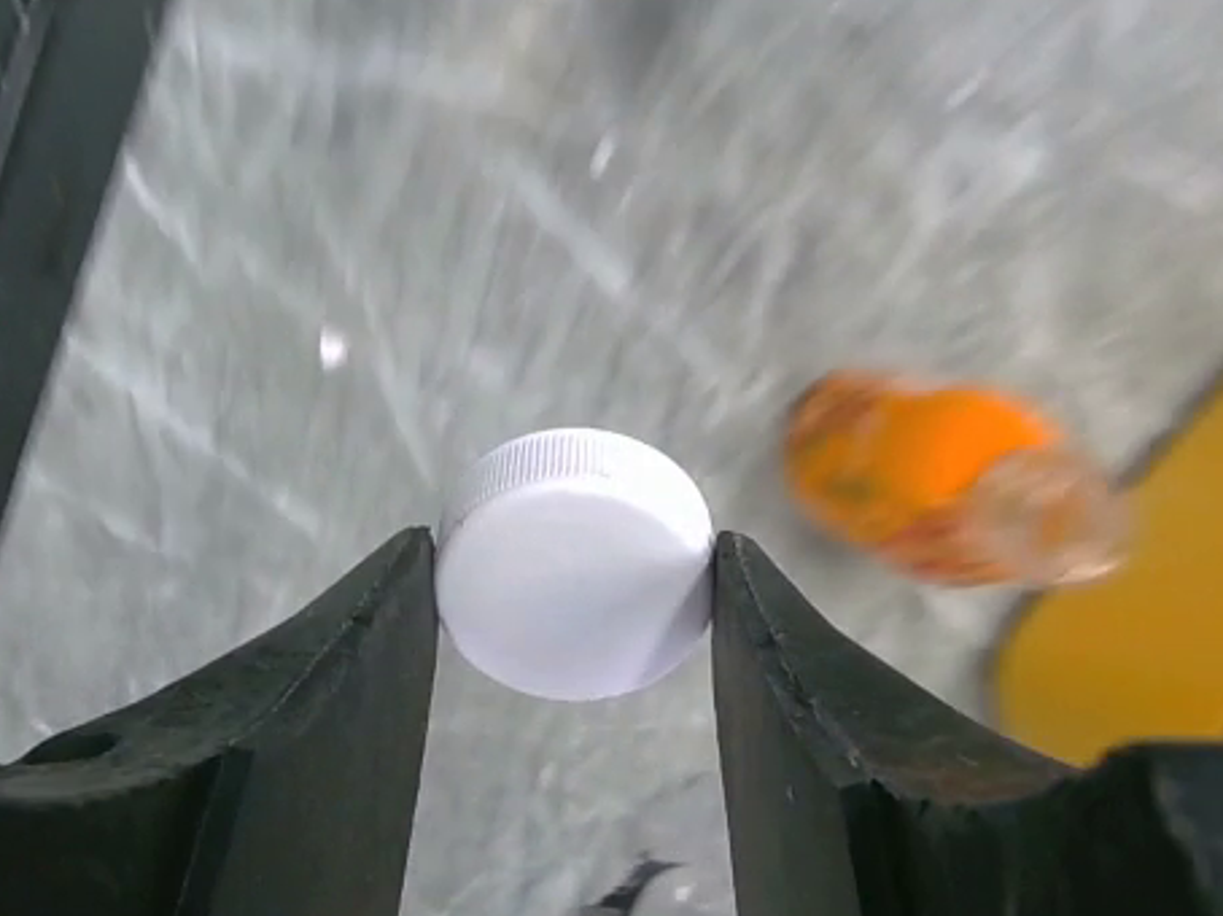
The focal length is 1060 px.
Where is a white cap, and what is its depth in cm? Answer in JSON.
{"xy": [575, 534], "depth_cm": 14.0}
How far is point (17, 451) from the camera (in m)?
0.31
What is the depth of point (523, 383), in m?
0.35
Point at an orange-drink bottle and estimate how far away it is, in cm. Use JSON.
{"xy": [952, 480], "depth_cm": 31.1}
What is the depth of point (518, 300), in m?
0.35
